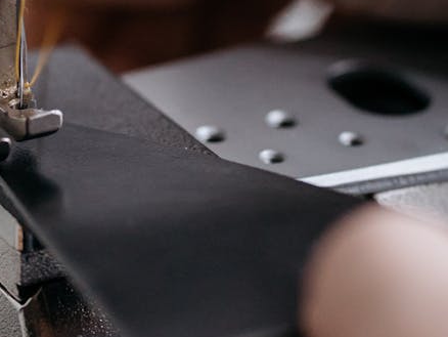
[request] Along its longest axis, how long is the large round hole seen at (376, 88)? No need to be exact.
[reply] approx. 2 centimeters
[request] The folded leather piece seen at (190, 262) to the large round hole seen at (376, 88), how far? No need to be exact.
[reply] approx. 13 centimeters
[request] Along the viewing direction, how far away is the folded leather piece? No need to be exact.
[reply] approx. 38 centimeters
